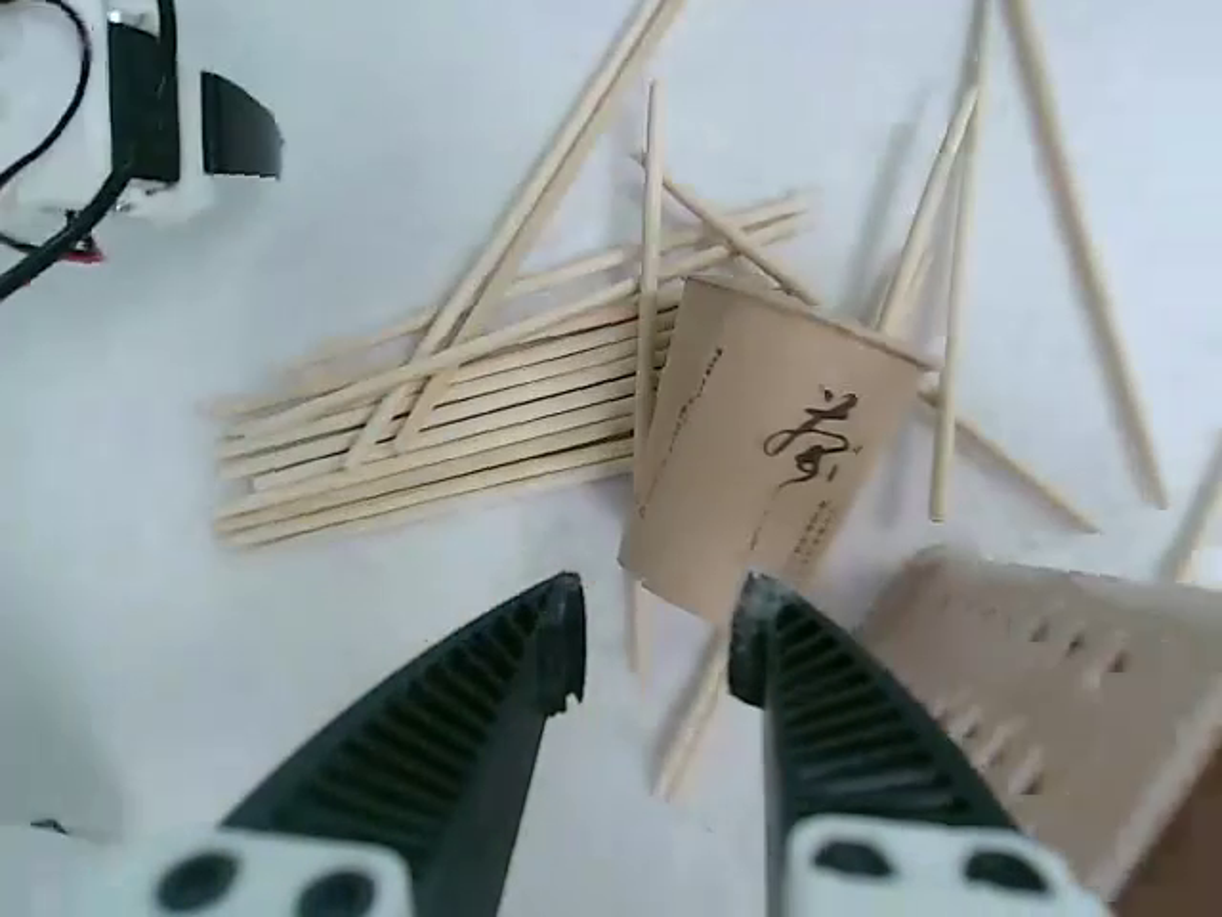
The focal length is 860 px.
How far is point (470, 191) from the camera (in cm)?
28.3
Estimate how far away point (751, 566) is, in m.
0.220
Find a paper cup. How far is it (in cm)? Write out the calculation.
Pixel: (766, 461)
Opposite edges: (686, 610), (813, 313)
Apparent size = √((813 − 686)² + (610 − 313)²) = 323 px
Physical size ≈ 8.1 cm
Depth = focal length × physical size ÷ apparent size = 860 × 8.1 ÷ 323 = 21.6 cm
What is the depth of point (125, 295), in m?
0.285
